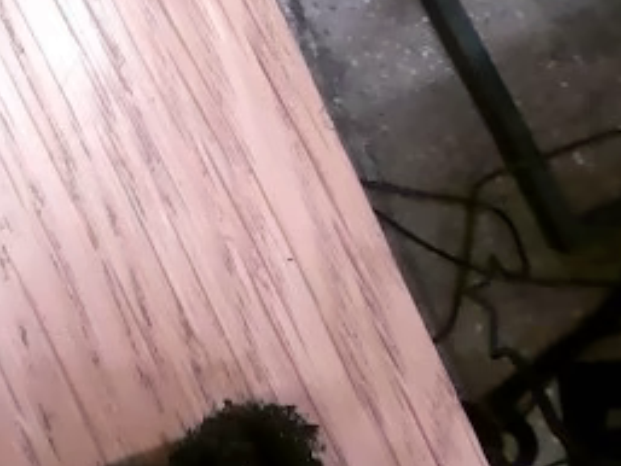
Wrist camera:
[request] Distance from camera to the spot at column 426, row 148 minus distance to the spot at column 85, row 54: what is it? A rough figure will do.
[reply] The depth offset of the spot at column 426, row 148 relative to the spot at column 85, row 54 is 23 in.
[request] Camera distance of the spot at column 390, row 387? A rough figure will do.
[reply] Relative to the camera, the spot at column 390, row 387 sits at a depth of 6 in.
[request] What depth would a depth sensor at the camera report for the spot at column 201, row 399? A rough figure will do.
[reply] The image puts the spot at column 201, row 399 at a depth of 5 in.
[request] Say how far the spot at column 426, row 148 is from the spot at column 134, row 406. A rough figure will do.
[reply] In the real scene, the spot at column 426, row 148 and the spot at column 134, row 406 are separated by 24 in, point to point.
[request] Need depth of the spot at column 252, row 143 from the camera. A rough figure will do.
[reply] In this image, the depth of the spot at column 252, row 143 is roughly 5 in.
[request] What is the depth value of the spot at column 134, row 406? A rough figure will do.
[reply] The distance from the camera to the spot at column 134, row 406 comes out to 5 in.
